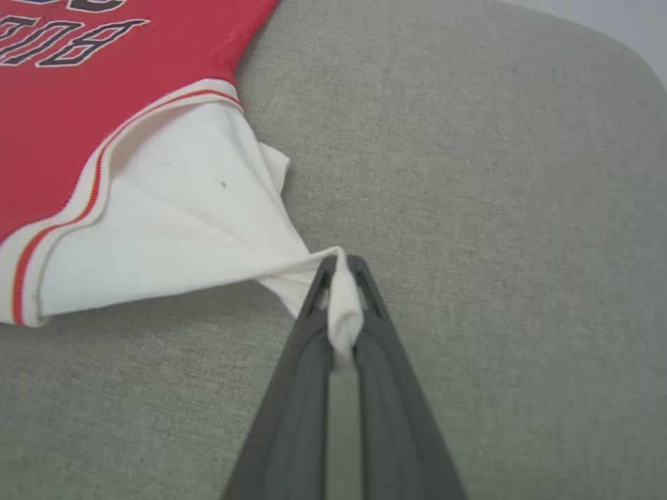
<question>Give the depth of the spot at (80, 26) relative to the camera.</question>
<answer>208 millimetres</answer>
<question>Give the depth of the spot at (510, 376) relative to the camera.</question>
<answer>150 millimetres</answer>
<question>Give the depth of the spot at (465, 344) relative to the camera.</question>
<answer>154 millimetres</answer>
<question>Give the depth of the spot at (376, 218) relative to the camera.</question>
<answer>177 millimetres</answer>
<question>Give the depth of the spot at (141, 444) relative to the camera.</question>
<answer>133 millimetres</answer>
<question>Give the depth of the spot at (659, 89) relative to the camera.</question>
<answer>283 millimetres</answer>
